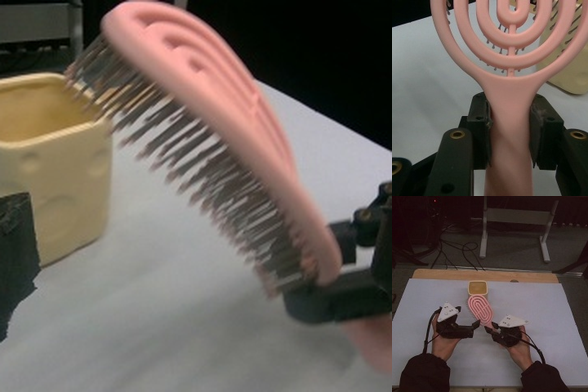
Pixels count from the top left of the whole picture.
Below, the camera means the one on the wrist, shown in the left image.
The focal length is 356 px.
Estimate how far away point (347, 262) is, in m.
0.17
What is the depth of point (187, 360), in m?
0.23
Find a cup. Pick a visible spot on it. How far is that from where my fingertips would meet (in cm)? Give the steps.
Where the fingertips would meet: pixel (201, 220), depth ≈ 11.4 cm
Cup: pixel (31, 156), depth ≈ 19.5 cm
Ahead = object depth - fingertip depth = 19.5 - 11.4 = 8.1 cm
Right of the fingertips ≈ -8.6 cm
Down from the fingertips ≈ -3.0 cm
Total distance = √(ahead² + right² + down²) = √(8.1² + (-8.6)² + (-3.0)²) = 12.2 cm
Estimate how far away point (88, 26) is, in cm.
198.0
